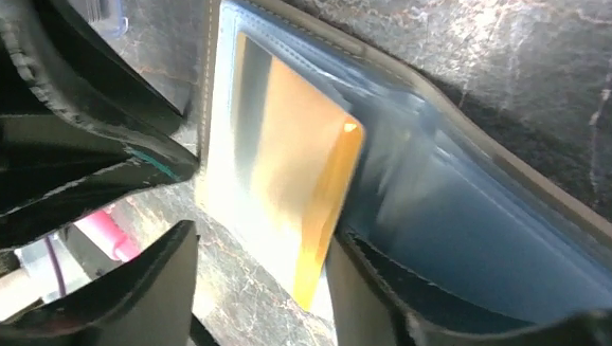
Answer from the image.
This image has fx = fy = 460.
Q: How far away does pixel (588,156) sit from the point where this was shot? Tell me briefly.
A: About 0.095 metres.
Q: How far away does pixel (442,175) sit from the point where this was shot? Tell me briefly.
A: About 0.113 metres.
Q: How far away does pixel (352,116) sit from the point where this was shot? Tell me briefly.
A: About 0.119 metres.
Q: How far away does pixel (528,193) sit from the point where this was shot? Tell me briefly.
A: About 0.104 metres.
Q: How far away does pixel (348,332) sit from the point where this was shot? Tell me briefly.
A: About 0.110 metres.
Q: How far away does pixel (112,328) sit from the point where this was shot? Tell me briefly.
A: About 0.064 metres.
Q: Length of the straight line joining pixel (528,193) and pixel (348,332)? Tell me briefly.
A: 0.051 metres or so.
